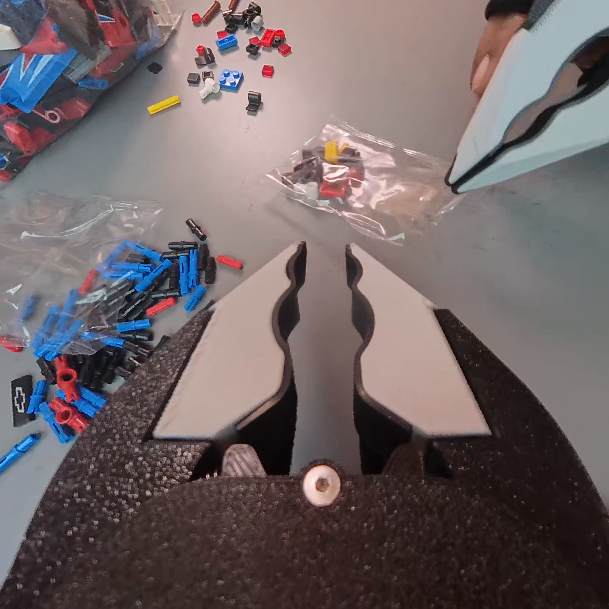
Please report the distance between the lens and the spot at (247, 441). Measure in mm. 69 mm
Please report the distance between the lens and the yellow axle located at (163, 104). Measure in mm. 233 mm
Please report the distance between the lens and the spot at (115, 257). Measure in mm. 202 mm
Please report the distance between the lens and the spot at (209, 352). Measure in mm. 85 mm
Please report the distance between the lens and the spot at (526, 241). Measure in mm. 179 mm
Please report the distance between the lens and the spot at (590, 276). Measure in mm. 169 mm
